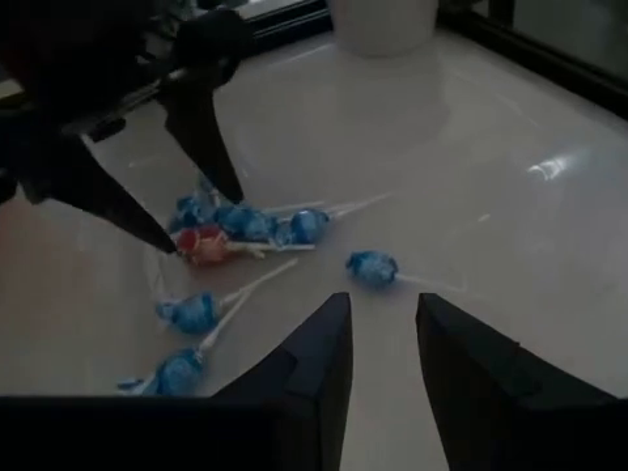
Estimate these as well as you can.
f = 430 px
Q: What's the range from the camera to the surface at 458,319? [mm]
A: Roughly 86 mm
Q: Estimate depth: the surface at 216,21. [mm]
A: Roughly 252 mm
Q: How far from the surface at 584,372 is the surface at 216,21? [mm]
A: Roughly 273 mm
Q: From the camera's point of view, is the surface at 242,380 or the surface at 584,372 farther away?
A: The surface at 584,372
